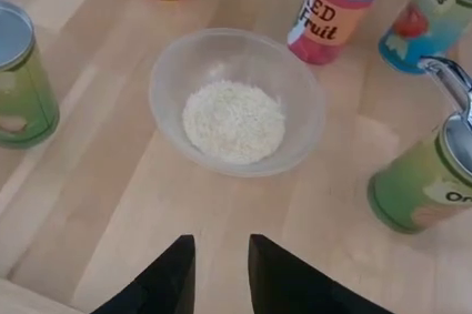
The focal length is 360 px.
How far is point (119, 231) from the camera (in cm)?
29.8
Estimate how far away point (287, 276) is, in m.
0.077
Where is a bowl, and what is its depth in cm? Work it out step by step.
Pixel: (219, 53)
Endpoints: (150, 102), (323, 102)
Size in pixels = 323 - 150 = 173 px
True size ≈ 15.5 cm
Distance from the camera = focal length * true size / size in pixels = 360 * 15.5 / 173 = 32.3 cm
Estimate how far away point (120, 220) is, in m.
0.302
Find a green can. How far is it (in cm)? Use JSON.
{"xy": [439, 180], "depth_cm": 26.4}
